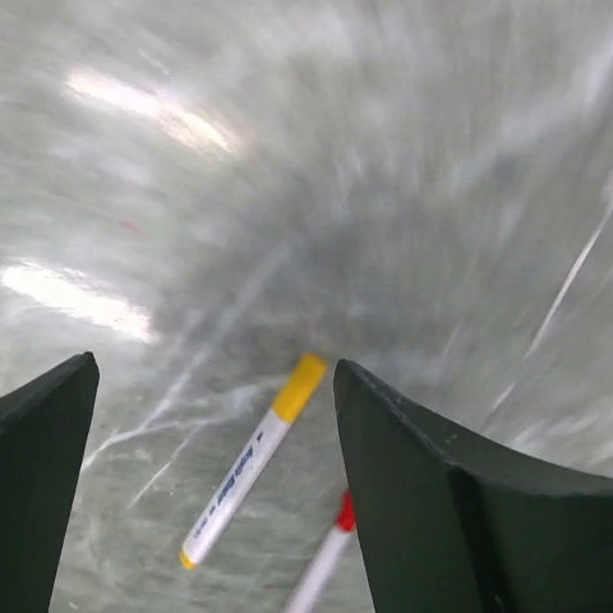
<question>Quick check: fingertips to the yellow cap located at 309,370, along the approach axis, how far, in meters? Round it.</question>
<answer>0.04 meters</answer>
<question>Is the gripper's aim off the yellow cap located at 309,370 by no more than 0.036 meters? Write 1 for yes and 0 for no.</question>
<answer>0</answer>
